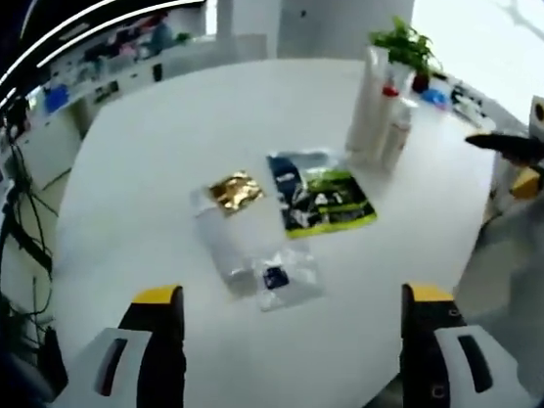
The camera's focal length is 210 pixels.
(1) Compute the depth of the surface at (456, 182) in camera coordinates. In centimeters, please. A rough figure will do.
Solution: ~29 centimeters
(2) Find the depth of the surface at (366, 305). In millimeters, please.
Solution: ~170 millimeters
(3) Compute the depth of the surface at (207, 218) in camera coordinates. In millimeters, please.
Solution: ~208 millimeters
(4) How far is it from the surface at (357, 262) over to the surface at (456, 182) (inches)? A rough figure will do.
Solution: ~12 inches
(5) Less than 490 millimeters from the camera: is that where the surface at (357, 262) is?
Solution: Yep
